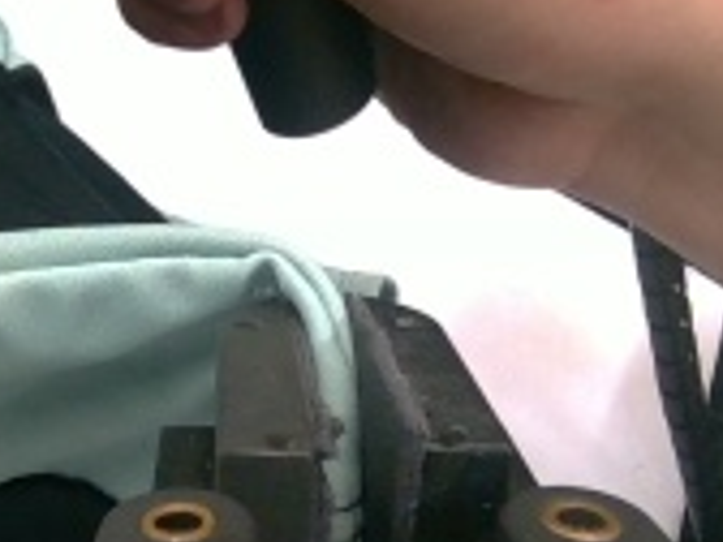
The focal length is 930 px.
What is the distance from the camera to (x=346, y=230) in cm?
35.3

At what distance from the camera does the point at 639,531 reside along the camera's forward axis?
7.4 cm

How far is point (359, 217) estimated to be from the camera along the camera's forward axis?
36.2 cm

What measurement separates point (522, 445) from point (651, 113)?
0.174 metres

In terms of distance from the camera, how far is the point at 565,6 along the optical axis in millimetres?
143

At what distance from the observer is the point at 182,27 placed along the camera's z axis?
15.3 cm

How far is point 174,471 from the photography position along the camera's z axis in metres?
0.085

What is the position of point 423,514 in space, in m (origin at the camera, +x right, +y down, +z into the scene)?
(0.005, 0.021, 0.079)

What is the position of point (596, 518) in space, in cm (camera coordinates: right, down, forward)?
(1.8, 2.0, 7.6)

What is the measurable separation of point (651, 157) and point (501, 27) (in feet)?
0.129

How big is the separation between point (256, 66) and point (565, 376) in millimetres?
215

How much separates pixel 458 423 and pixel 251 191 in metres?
0.274

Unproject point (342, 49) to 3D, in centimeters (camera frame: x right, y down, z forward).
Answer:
(-0.4, -3.7, 16.1)

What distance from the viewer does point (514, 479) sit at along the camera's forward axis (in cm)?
8.1

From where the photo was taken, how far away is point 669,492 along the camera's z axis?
1.075 feet

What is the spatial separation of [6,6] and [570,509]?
355mm

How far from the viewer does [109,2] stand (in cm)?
39.6
